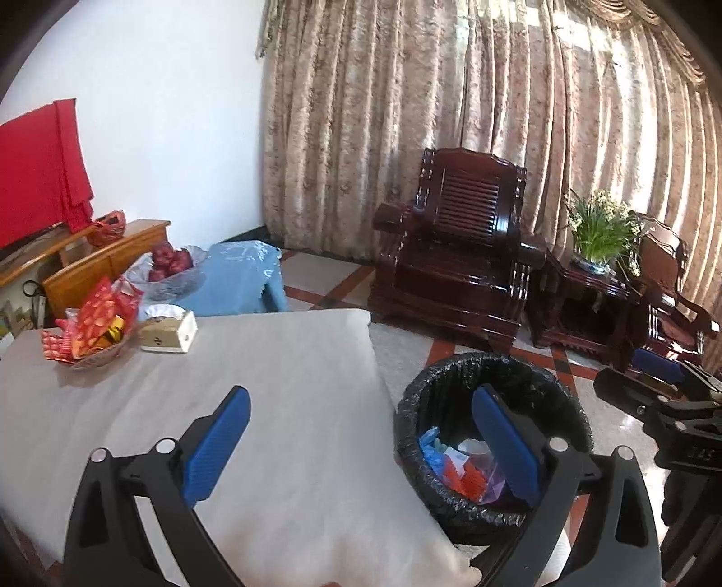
(1) Point <298, 268>: how much farther than point <522, 492>? Answer in a sentence.
Solution: I'd say 2.03m.
(2) Estimate the distance between the camera and point <431, 328>. Answer in a sentence.
Solution: Point <431, 328> sits about 1.48m away.
(3) Are the camera and point <425, 342> less than 0.56m apart? True or false?
Solution: False
(4) What distance is point <340, 442> from the camera at? Answer in a sentence.
Solution: The camera is 0.35m from point <340, 442>.
(5) What distance is point <254, 123> from the camera at? Answer in a sentence.
Solution: It's roughly 2.02m from the lens.
